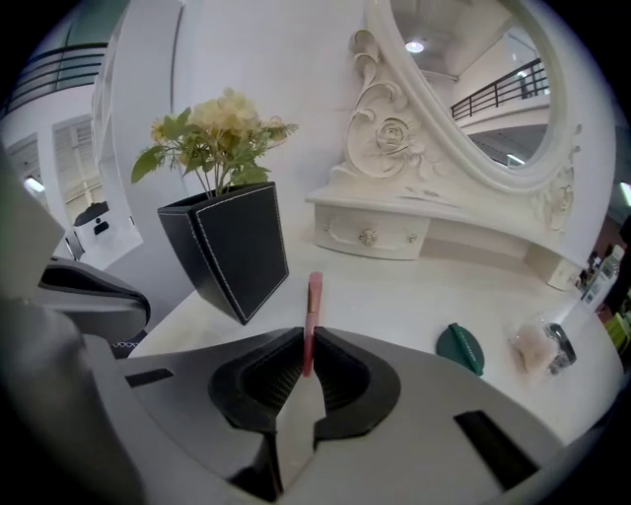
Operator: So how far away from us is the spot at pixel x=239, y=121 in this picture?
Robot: 5.3 inches.
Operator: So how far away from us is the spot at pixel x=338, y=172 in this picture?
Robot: 10.9 inches.
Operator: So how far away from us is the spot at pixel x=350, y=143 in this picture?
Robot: 9.4 inches.
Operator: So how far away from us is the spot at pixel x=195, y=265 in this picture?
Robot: 4.2 inches.
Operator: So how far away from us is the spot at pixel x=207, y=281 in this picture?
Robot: 4.4 inches.
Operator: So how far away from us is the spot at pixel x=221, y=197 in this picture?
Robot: 3.5 inches.
